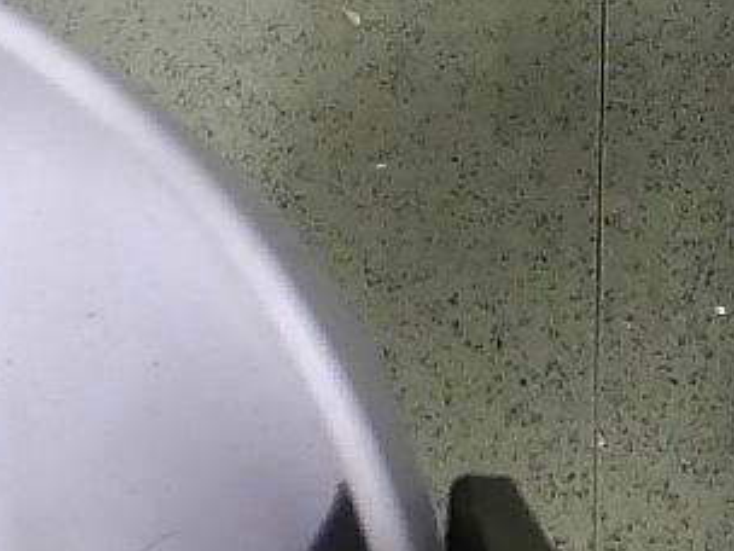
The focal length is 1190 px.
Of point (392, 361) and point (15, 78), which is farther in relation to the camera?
point (392, 361)

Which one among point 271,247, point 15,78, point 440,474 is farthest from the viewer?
point 440,474

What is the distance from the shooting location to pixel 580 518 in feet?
1.159

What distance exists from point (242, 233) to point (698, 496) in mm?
282

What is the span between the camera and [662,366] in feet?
1.211

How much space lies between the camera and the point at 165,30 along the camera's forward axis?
0.430m

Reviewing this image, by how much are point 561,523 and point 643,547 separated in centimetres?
2.5

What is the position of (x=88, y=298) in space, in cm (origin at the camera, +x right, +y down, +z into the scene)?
(-3.2, 0.3, 14.0)

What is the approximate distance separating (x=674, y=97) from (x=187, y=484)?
30.7 cm

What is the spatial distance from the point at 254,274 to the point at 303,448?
0.112 ft

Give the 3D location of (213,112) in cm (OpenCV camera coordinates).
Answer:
(-5.3, -5.6, 41.6)

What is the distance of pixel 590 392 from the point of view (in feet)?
1.206

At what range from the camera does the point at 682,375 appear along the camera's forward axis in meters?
0.367

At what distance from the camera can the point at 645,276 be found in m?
0.380

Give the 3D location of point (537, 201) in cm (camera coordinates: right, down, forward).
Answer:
(5.7, -2.4, 39.3)

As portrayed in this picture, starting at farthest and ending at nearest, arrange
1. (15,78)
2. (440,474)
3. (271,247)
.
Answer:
1. (440,474)
2. (15,78)
3. (271,247)

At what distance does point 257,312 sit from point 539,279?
26.1 cm

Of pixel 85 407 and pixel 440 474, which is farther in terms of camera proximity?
pixel 440 474

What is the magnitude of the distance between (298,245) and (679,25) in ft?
1.114

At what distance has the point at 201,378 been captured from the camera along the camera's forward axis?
136 mm

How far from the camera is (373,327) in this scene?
1.252 feet

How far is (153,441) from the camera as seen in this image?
0.457 feet

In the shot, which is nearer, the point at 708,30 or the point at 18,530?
the point at 18,530
